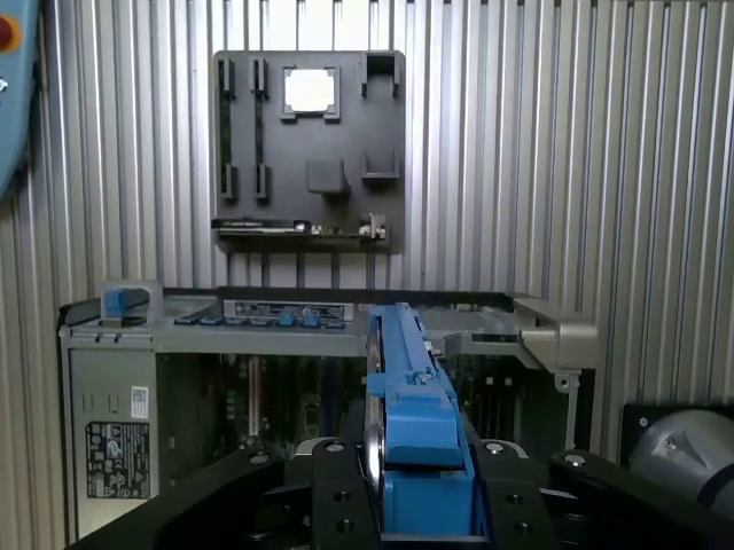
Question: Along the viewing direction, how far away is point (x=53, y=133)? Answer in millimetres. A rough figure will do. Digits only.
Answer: 492

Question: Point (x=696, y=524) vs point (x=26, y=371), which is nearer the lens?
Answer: point (x=696, y=524)

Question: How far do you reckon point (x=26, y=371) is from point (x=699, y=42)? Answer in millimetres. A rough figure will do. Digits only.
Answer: 848

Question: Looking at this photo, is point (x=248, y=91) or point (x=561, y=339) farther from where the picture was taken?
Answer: point (x=248, y=91)

